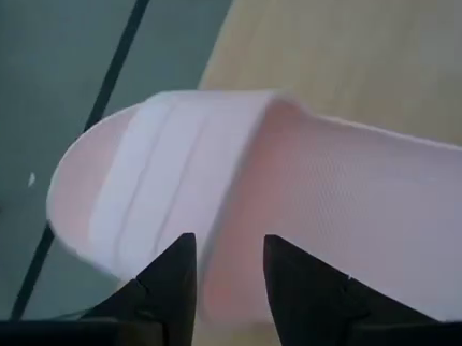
In the gripper's camera frame, the direction toward the pale pink slide near column 221, row 166 is up.
Counting only the direction the gripper points, the pale pink slide near column 221, row 166 is ahead of the jaw tips by 3 cm.
